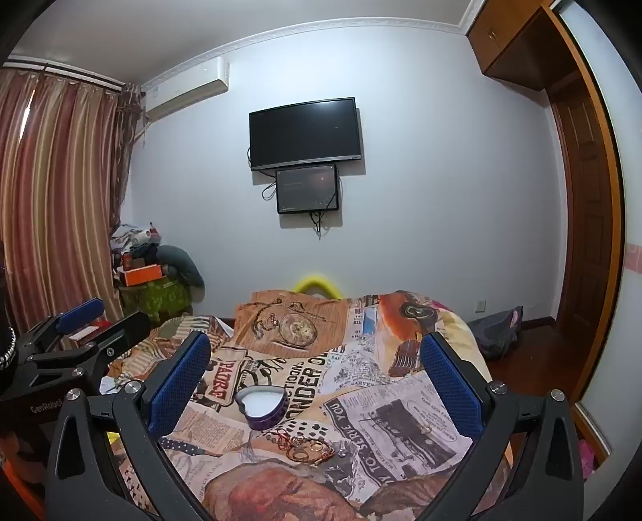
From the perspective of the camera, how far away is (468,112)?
1.25 metres

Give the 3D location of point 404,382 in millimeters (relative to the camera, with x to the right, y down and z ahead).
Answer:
(191, 245, 451)

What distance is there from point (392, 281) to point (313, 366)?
1.19 metres

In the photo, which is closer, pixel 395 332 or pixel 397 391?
pixel 397 391

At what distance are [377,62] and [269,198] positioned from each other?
1.30 m

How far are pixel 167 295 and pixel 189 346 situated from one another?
1.80m

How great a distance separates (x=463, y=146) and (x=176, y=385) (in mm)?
1848

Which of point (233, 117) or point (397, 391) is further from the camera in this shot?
point (233, 117)

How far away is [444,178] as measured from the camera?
1392 millimetres

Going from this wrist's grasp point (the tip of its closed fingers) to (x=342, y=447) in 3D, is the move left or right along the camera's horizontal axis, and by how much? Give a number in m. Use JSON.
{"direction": "right", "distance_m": 0.041}

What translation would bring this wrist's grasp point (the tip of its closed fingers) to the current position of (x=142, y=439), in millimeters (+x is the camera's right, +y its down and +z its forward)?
(-50, 14, -85)

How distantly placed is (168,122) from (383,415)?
2448 millimetres

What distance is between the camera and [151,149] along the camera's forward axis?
5.698 ft

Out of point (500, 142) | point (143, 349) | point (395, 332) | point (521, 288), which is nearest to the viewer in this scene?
point (395, 332)

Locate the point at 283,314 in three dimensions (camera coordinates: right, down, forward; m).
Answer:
(-0.101, 0.172, 0.842)

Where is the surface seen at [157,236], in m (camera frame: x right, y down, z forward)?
(-1.191, -0.218, 1.628)

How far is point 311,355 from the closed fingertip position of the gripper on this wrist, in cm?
63.8

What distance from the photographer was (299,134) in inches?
56.37

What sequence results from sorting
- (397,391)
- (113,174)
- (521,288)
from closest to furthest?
(397,391) < (521,288) < (113,174)

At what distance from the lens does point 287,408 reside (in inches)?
16.44

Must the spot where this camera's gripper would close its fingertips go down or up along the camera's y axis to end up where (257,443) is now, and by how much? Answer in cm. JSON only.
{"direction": "down", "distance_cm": 22.9}

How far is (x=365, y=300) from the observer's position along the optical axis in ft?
3.33

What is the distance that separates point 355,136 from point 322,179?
35.8 cm

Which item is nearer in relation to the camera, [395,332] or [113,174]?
[395,332]

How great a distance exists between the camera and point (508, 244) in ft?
4.51

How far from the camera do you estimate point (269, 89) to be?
1467 mm

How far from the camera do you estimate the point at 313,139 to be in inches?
56.07
